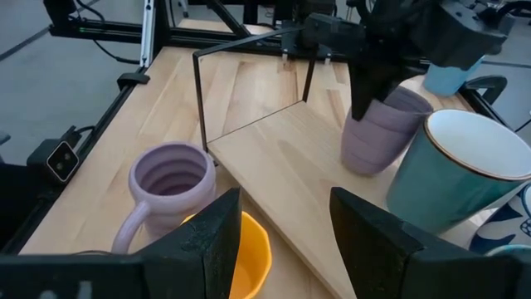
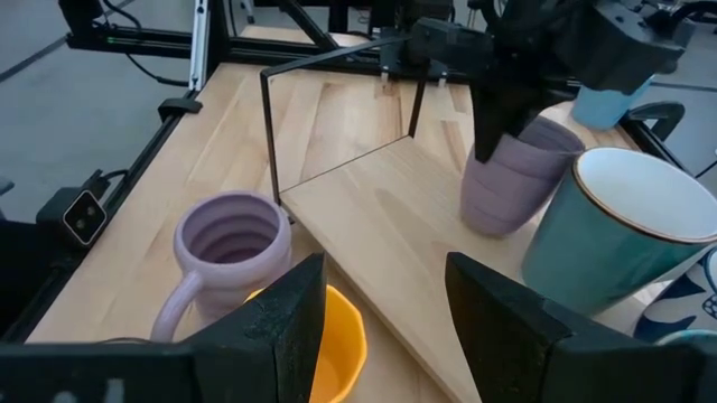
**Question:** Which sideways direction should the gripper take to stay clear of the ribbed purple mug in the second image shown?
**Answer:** Left

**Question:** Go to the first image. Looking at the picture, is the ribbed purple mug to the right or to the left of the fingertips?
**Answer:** Right

